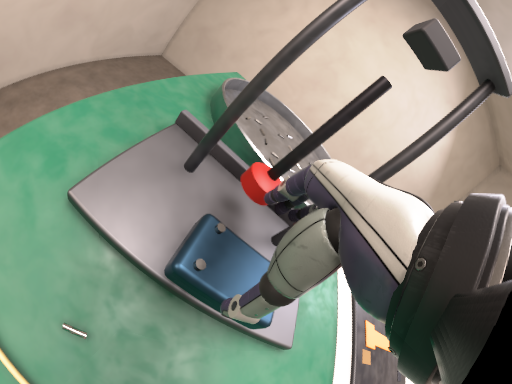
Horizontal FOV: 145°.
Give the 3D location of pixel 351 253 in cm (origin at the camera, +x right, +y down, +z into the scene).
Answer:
(3.2, 2.1, 6.1)

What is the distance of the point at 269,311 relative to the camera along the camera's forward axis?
0.102 m

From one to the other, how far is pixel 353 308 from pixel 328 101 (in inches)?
82.48

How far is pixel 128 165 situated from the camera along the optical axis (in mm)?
201

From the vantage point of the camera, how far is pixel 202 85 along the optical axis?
1.606 feet

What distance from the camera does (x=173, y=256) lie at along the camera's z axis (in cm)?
16.9

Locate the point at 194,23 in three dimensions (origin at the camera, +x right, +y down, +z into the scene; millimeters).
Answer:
(-724, -1983, 1722)

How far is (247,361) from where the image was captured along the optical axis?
0.178 m

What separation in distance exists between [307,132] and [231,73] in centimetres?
41.1

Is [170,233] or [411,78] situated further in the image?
[411,78]

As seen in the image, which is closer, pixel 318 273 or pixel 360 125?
pixel 318 273

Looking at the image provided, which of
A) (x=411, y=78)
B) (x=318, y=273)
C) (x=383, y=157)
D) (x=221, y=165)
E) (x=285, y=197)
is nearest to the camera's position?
(x=318, y=273)

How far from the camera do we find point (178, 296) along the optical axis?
173 mm

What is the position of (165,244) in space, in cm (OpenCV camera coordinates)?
(-9.2, 5.3, 18.7)

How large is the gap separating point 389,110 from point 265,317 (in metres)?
2.432

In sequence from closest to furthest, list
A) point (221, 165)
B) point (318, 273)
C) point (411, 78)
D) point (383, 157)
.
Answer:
point (318, 273) < point (221, 165) < point (411, 78) < point (383, 157)

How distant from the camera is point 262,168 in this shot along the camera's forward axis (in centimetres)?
24.3

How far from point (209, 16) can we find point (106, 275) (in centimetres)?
260.2

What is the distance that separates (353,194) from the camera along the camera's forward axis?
75 millimetres

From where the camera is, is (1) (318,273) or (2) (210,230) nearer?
(1) (318,273)

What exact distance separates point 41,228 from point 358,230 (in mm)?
240

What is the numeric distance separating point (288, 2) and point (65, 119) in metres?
2.327

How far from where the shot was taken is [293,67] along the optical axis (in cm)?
184.2
